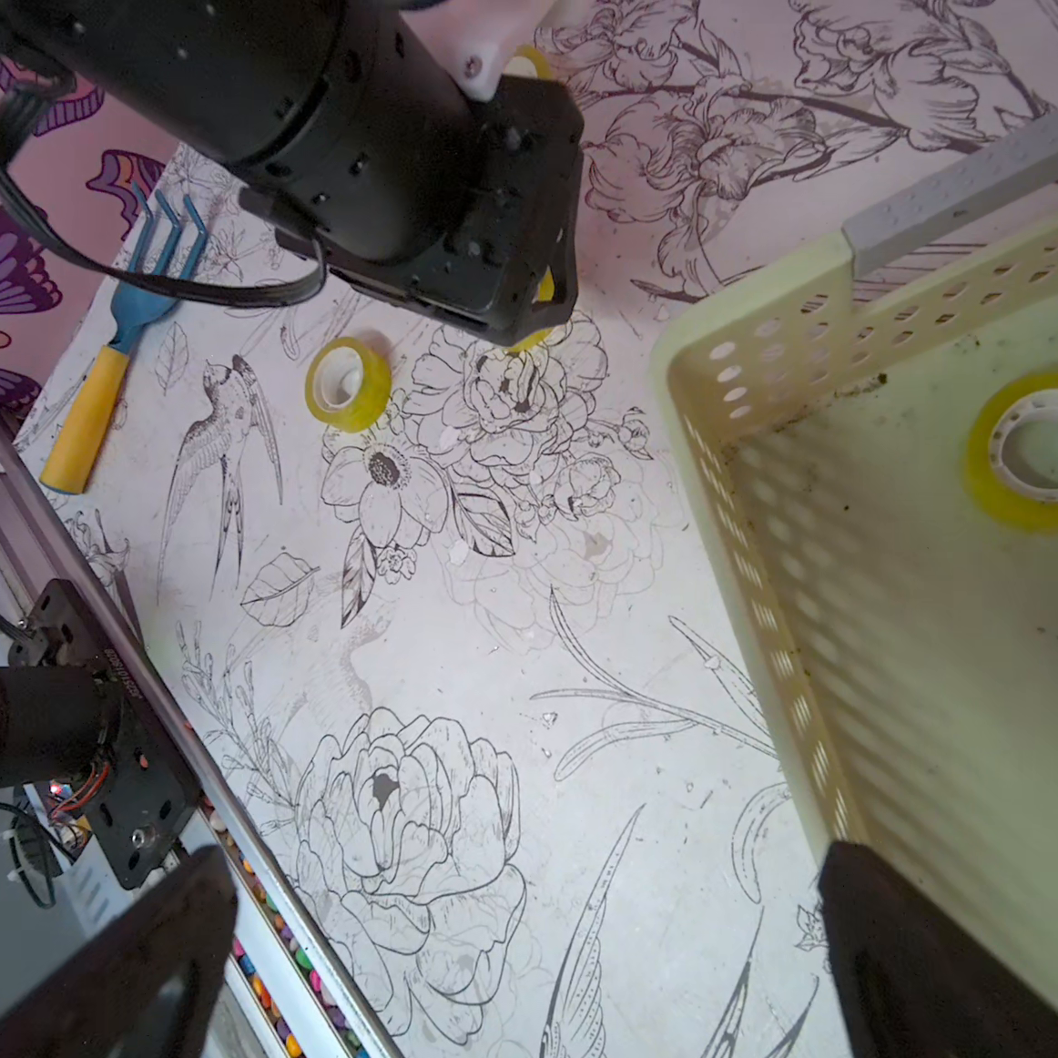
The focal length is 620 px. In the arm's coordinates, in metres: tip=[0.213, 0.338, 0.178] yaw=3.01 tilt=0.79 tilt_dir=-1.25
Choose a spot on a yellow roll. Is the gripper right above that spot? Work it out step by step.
Yellow roll: at (1052, 514)
Going straight down, the gripper lands at: (704, 768)
Error right in the image ~ 0.121 m
Error up in the image ~ 0.082 m
Image right, in the arm's axes = (cos(yaw), sin(yaw)) = (cos(3.01), sin(3.01)) = (-0.991, 0.131)
Image up, in the arm's axes = (-sin(yaw), cos(yaw)) = (-0.131, -0.991)
Move = error right * image right + error up * image up = 0.121 * (-0.991, 0.131) + 0.082 * (-0.131, -0.991) = (-0.131, -0.065) m
Goal = tip + move = (0.213, 0.338) + (-0.131, -0.065) = (0.082, 0.273) m
Length of the move = sqrt((-0.131)**2 + (-0.065)**2) = 0.146 m
Lined up (within 0.02 m)? 0.146 >= 0.02, so no
